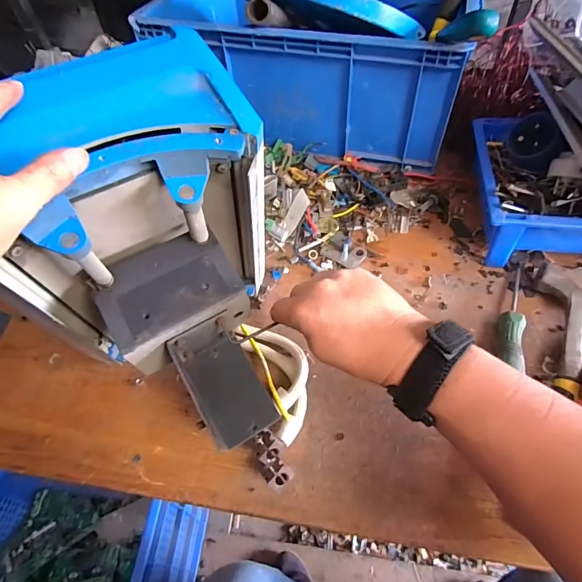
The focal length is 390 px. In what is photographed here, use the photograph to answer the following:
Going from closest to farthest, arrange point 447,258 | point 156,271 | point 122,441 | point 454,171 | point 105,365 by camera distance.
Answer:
point 156,271 → point 122,441 → point 105,365 → point 447,258 → point 454,171

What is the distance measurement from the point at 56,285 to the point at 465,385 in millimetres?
307

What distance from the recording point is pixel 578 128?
436mm

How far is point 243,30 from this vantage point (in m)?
0.512

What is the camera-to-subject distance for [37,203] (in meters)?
0.227

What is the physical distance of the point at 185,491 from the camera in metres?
0.378

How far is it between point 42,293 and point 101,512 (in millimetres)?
798

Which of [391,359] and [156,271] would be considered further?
[156,271]

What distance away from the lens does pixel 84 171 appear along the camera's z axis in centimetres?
25.3

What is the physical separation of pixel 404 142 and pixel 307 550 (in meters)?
0.884

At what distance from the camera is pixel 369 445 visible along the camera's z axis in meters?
0.390

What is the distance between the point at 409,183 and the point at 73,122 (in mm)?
460

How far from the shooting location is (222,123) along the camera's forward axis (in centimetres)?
28.0

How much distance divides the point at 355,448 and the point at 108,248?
294mm

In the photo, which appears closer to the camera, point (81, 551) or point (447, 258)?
point (447, 258)

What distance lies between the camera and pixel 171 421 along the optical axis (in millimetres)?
415

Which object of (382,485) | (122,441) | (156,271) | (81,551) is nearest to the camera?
(156,271)

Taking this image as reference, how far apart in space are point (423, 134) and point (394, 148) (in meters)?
0.049

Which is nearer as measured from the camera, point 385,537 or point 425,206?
point 385,537

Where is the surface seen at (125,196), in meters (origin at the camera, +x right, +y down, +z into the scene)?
(-0.120, -0.069, 0.290)

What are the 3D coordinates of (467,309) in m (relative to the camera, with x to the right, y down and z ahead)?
(0.214, 0.023, 0.467)

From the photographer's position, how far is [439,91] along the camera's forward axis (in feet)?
1.663

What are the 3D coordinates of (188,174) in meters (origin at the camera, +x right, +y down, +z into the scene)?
(-0.073, -0.084, 0.285)
